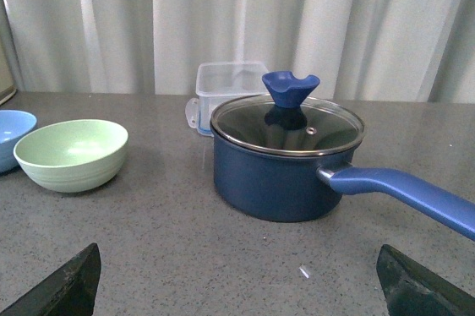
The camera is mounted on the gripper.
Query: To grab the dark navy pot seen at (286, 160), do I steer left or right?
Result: Right
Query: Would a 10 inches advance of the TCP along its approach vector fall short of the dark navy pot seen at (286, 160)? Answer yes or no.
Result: No
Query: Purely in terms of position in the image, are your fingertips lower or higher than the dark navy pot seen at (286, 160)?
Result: Lower
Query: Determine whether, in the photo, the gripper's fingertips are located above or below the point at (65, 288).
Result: Above
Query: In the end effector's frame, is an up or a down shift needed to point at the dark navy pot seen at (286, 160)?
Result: Down
